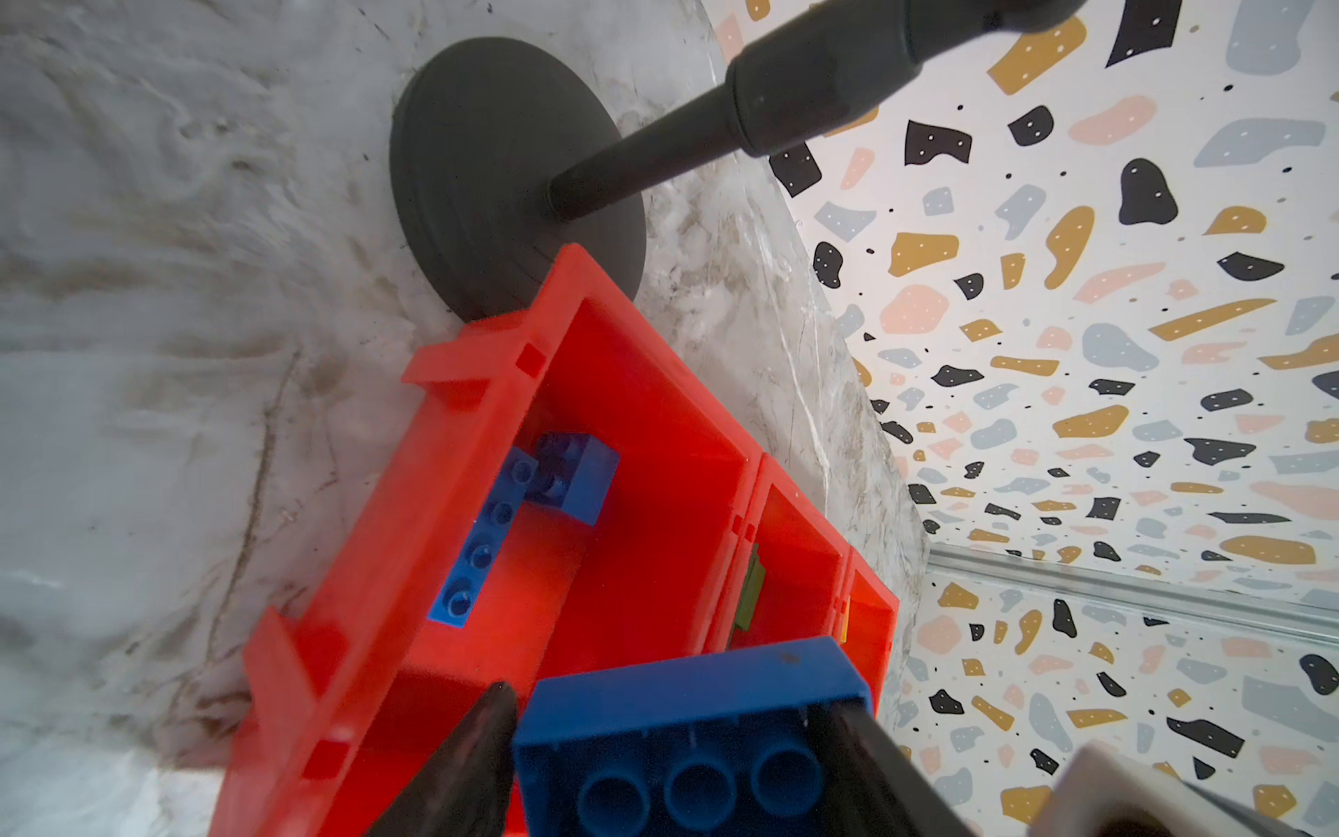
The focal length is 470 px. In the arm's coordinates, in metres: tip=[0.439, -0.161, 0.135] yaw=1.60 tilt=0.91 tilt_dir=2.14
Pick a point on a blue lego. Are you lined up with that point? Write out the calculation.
Blue lego: pixel (696, 710)
Going straight down, the gripper lands at: (656, 713)
Gap right in the image ≈ -0.007 m, ignoring height (the point only appears right of the landing spot because of the viewpoint)
Gap up in the image ≈ 0.009 m
Image right, in the arm's axes = (cos(yaw), sin(yaw)) = (cos(1.60), sin(1.60)) = (-0.029, 1.000)
Image up, in the arm's axes = (-sin(yaw), cos(yaw)) = (-1.000, -0.029)
Move = gap right × image right + gap up × image up = -0.007 × (-0.029, 1.000) + 0.009 × (-1.000, -0.029) = (-0.009, -0.007) m
Goal = tip + move = (0.439, -0.161) + (-0.009, -0.007) = (0.430, -0.168) m
Length of the move = √((-0.009)² + (-0.007)²) = 0.011 m
Lined up (within 0.02 m)? 0.011 < 0.02, so yes
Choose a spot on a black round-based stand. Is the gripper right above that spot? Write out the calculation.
Black round-based stand: pixel (508, 166)
Going straight down, the gripper lands at: (656, 713)
Gap right in the image ≈ 0.030 m, ignoring height (the point only appears left of the landing spot because of the viewpoint)
Gap up in the image ≈ 0.144 m
Image right, in the arm's axes = (cos(yaw), sin(yaw)) = (cos(1.60), sin(1.60)) = (-0.029, 1.000)
Image up, in the arm's axes = (-sin(yaw), cos(yaw)) = (-1.000, -0.029)
Move = gap right × image right + gap up × image up = 0.030 × (-0.029, 1.000) + 0.144 × (-1.000, -0.029) = (-0.145, 0.026) m
Goal = tip + move = (0.439, -0.161) + (-0.145, 0.026) = (0.294, -0.135) m
Length of the move = √((-0.145)² + 0.026²) = 0.147 m
Lined up (within 0.02 m)? 0.147 ≥ 0.02, so no
